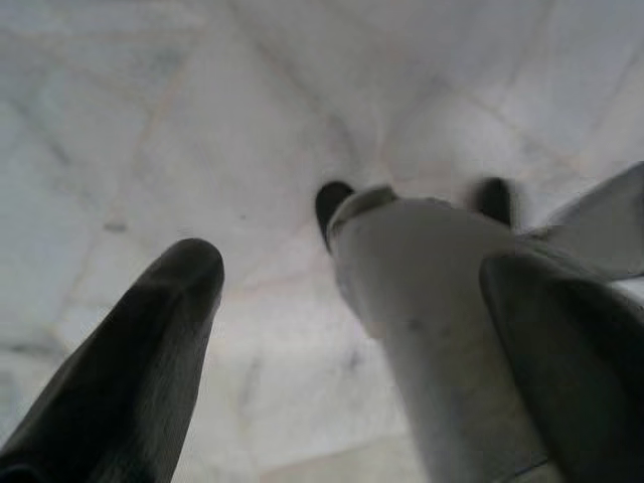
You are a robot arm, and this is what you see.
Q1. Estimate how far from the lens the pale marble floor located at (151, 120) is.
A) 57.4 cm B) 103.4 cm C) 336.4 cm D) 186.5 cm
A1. A

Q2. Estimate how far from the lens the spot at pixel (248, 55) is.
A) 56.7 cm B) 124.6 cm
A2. A

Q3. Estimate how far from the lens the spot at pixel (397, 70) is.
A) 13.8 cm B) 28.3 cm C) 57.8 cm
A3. C

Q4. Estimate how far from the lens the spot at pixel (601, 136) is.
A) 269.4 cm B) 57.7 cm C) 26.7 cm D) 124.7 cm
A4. B

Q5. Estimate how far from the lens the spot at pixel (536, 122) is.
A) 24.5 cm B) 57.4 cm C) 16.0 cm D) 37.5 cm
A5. B

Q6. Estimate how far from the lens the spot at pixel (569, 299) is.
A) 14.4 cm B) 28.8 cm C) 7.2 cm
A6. C

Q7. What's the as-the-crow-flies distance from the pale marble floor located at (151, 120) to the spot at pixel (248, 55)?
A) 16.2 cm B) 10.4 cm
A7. A

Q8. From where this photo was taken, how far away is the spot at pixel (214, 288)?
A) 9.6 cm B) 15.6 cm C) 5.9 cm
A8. A

